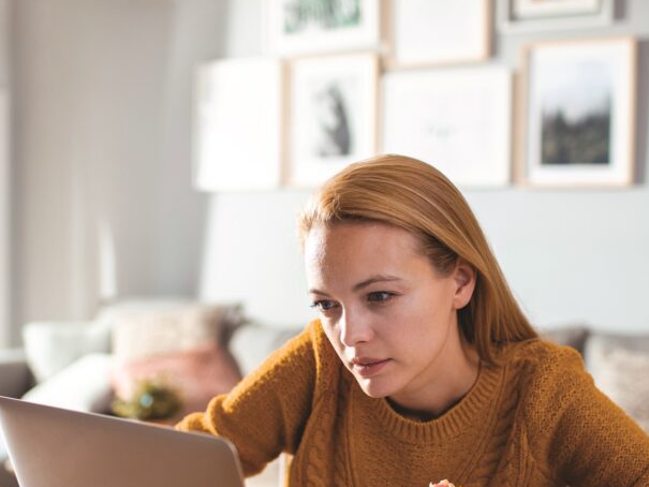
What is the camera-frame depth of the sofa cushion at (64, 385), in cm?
382.0
